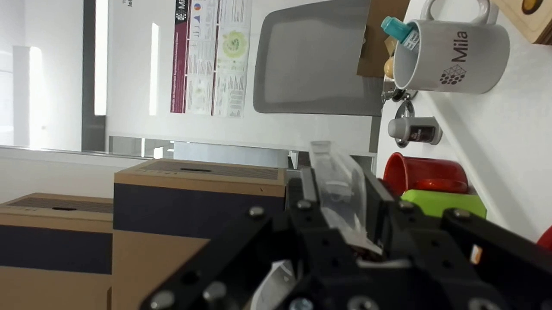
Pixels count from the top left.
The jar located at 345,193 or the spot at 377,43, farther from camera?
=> The spot at 377,43
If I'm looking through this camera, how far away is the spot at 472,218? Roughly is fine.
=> Approximately 5 inches
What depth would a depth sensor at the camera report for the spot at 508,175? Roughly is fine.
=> Approximately 13 inches
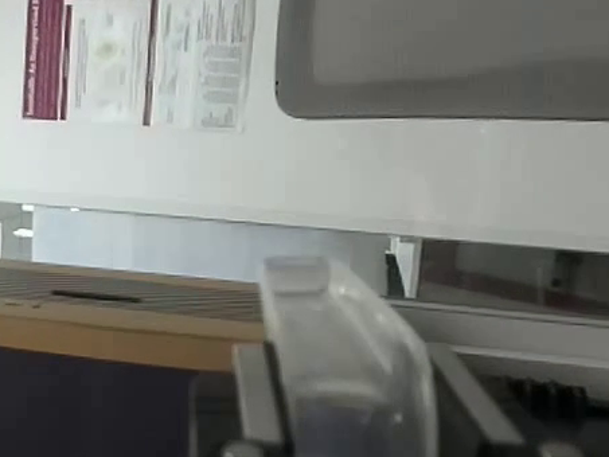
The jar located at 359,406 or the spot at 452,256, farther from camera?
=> The spot at 452,256
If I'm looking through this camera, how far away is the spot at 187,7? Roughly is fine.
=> Approximately 91 inches
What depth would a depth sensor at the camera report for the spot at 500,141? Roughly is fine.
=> Approximately 94 inches
